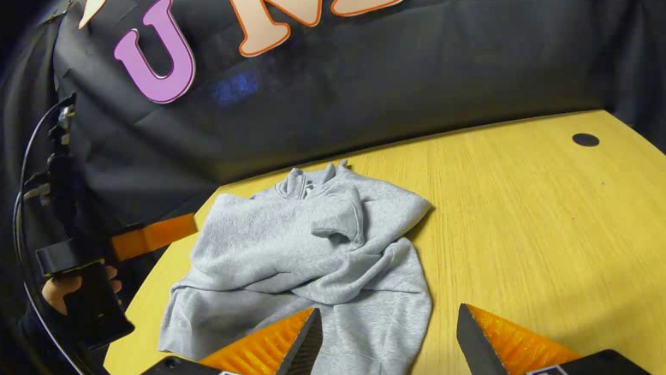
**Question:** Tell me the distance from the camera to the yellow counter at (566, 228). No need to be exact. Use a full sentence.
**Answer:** As far as I can tell, the yellow counter at (566, 228) is 9 inches from the camera.

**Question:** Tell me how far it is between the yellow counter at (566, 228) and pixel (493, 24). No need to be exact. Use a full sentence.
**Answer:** Measured point to point, the yellow counter at (566, 228) and pixel (493, 24) are 18 inches apart.

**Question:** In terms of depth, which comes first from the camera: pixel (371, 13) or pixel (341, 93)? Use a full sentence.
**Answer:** In the depth comparison of pixel (371, 13) and pixel (341, 93), the closer one is pixel (371, 13).

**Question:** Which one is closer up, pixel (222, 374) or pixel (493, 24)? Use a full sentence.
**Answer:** Of pixel (222, 374) and pixel (493, 24), the shallower in depth is pixel (222, 374).

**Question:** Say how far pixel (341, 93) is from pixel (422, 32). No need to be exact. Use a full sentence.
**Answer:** The distance from pixel (341, 93) to pixel (422, 32) is 9 inches.

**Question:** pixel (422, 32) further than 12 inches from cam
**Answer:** yes

